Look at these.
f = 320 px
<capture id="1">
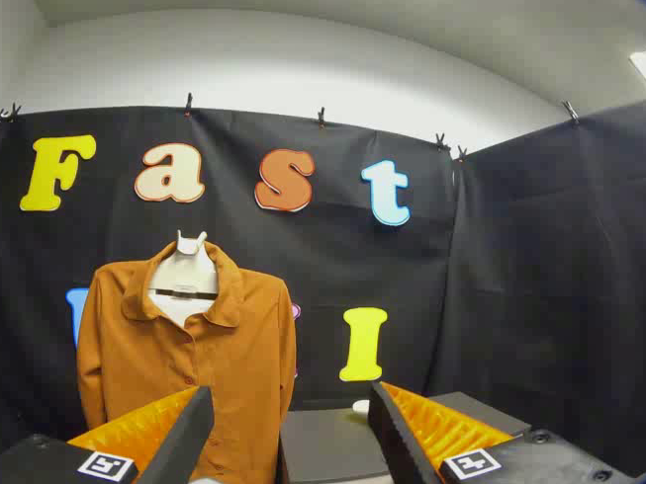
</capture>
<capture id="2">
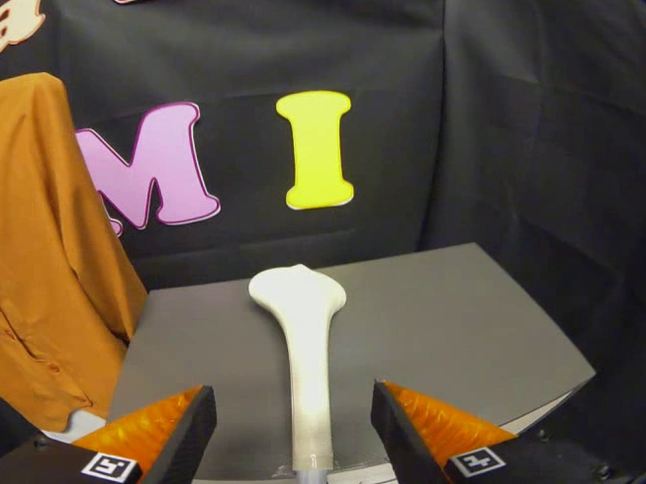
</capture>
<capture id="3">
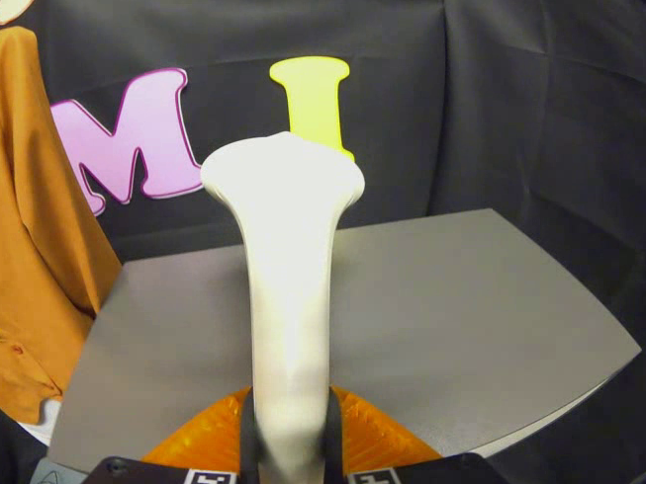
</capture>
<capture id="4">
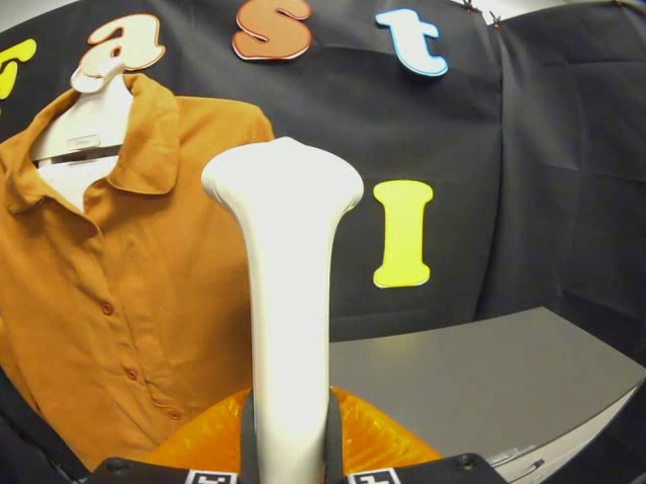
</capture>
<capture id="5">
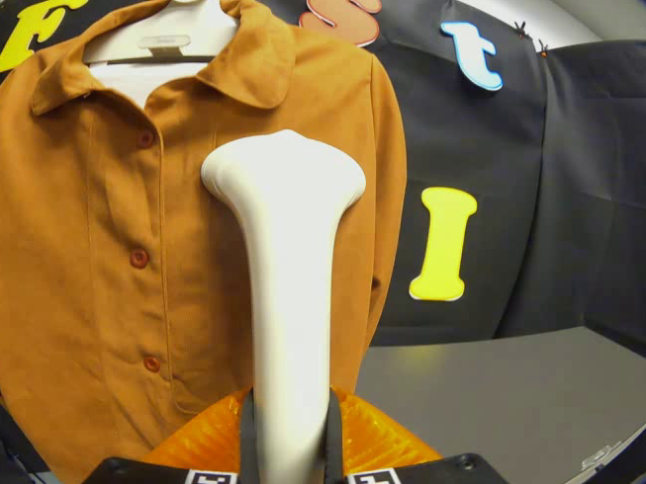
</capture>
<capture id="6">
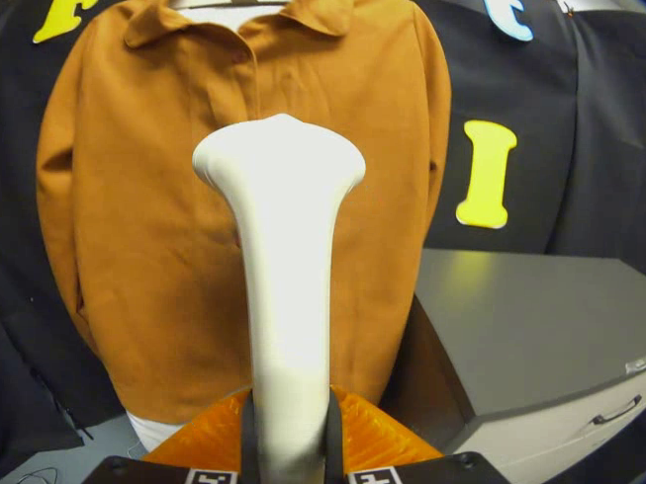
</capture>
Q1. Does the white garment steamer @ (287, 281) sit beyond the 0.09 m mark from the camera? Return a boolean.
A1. true

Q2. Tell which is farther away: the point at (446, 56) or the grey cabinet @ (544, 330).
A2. the point at (446, 56)

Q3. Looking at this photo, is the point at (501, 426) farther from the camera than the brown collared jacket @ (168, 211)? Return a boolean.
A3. false

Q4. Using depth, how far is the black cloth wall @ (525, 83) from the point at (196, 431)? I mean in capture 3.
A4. ~0.764 m

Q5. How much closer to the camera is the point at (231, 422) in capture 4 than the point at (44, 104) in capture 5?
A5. 0.064 m

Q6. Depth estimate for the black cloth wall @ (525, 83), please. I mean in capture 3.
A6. ~0.489 m

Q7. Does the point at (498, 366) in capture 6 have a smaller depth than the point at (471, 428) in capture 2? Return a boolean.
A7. false

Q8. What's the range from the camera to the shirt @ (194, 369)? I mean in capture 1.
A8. ~0.516 m

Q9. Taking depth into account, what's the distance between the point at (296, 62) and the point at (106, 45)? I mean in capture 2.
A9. ~0.415 m

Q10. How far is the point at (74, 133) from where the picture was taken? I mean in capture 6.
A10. ~0.238 m

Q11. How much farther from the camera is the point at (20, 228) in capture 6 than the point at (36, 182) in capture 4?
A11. 0.339 m

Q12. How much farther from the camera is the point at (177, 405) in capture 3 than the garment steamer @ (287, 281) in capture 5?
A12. 0.071 m

